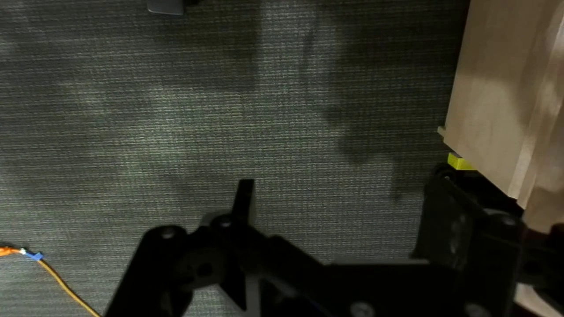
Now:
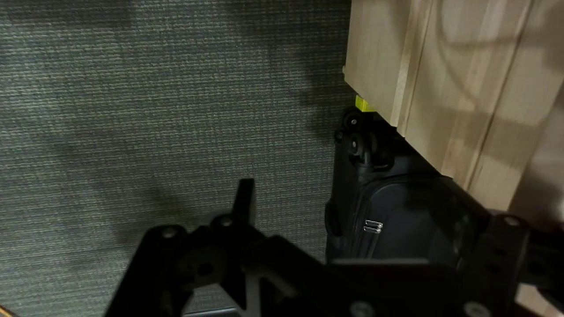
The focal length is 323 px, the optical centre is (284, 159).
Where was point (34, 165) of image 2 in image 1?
[157, 201]
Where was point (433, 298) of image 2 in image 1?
on the gripper
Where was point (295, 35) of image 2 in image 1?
[395, 98]
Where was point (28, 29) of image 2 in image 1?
[174, 92]
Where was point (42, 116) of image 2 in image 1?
[171, 161]
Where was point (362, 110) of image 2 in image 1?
[456, 168]
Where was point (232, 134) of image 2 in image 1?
[328, 183]
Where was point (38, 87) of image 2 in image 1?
[173, 137]
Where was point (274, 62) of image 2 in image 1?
[373, 122]
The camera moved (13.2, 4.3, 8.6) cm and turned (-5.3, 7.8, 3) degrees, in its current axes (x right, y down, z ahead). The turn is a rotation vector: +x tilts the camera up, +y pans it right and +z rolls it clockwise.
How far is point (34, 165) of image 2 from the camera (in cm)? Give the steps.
Same point in image 1: (157, 201)
Lens distortion: small
Without the rotation = (157, 201) rotated by (5.3, -7.8, -3) degrees = (106, 181)
Parallax in x = 106 − 34 = 72 px
Pixels from centre = 106 − 284 = -178 px
Depth = (focal length × move right − pixels from centre × move ahead) / parallax = (323 × 13.2 − (-178) × 8.6) / 72 = (4263.6 − (-1530.8)) / 72 = 5794.4 / 72 = 80.5 cm
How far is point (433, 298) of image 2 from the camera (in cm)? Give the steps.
Same point in image 1: it moves with the camera, so can't triangulate
Depth ≈ 8.3 cm
